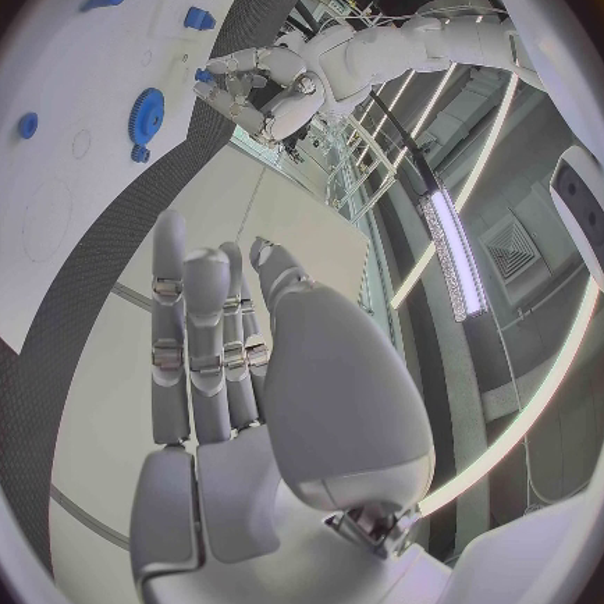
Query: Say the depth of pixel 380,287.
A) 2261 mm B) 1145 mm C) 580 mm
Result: A)
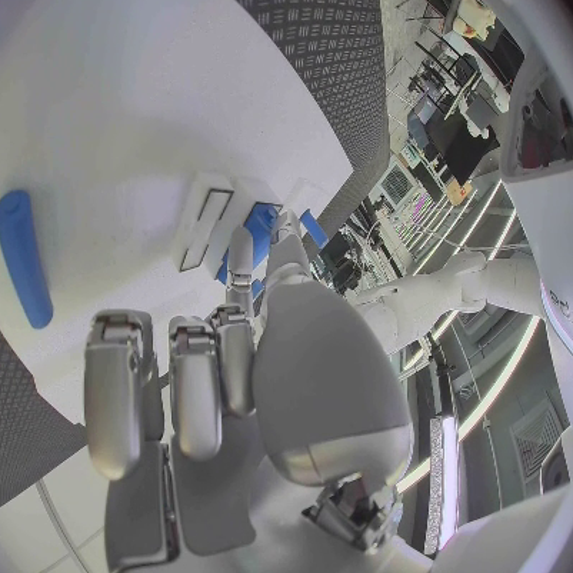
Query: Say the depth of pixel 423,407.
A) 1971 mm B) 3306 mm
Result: A)
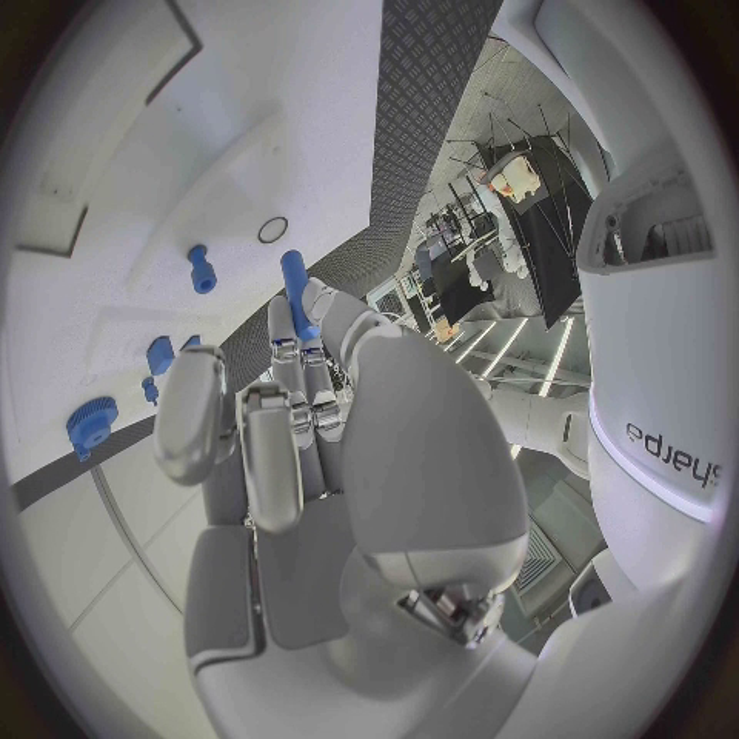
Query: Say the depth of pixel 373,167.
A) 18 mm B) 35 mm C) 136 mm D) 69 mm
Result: C)
